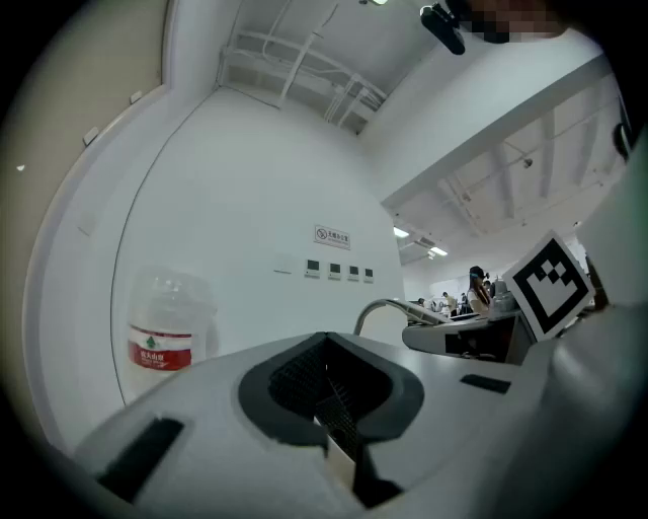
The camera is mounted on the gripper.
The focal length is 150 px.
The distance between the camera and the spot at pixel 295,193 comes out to 0.89 m.
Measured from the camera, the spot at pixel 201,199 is 0.61 m away.
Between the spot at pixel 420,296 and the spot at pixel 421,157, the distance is 5.45 m.
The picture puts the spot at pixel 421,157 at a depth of 0.96 m.
